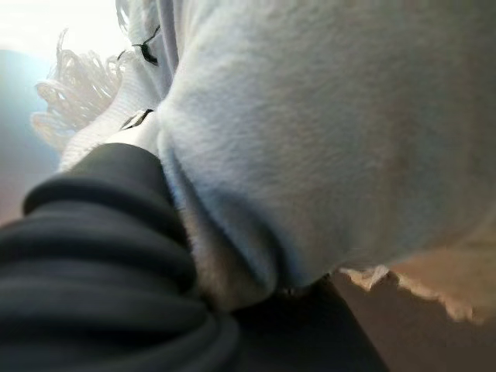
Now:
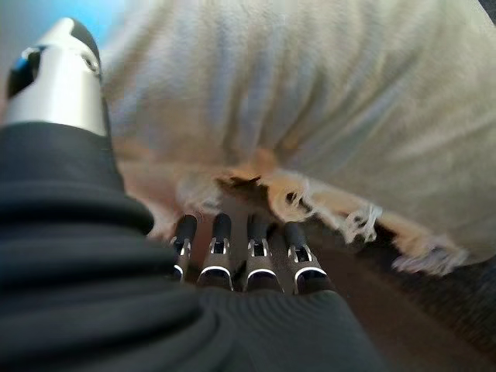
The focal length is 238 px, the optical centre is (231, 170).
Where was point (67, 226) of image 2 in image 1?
on the gripper
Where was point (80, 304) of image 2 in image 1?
on the gripper
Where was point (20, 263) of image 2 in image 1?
on the gripper
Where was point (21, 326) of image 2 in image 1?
on the gripper
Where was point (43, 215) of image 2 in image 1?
on the gripper
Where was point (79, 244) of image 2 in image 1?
on the gripper
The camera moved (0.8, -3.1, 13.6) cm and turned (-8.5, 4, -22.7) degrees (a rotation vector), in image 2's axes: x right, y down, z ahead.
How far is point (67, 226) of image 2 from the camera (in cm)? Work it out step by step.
Match in image 1: it moves with the camera, so can't triangulate
Depth ≈ 4.4 cm
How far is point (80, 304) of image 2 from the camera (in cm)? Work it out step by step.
Match in image 1: it moves with the camera, so can't triangulate
Depth ≈ 4.1 cm
